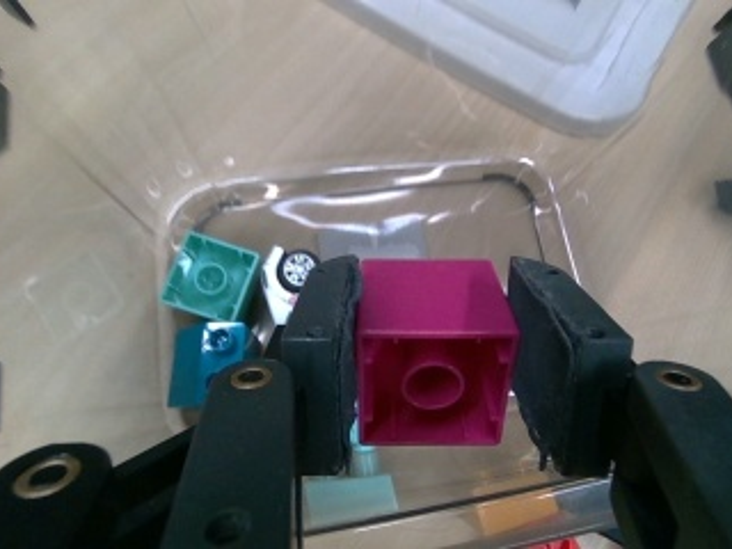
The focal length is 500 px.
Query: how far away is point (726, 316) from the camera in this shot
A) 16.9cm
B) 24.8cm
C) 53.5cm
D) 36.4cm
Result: B
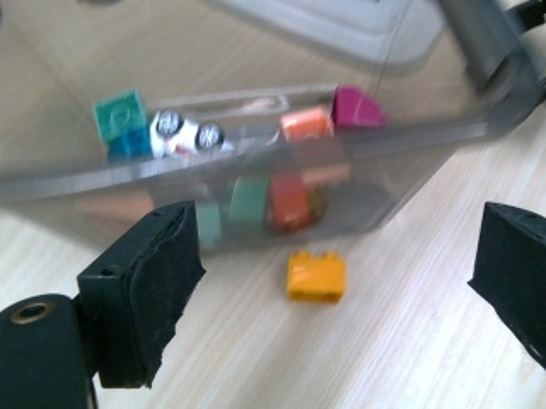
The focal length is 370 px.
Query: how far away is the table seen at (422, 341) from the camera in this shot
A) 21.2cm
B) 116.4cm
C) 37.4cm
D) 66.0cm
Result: A
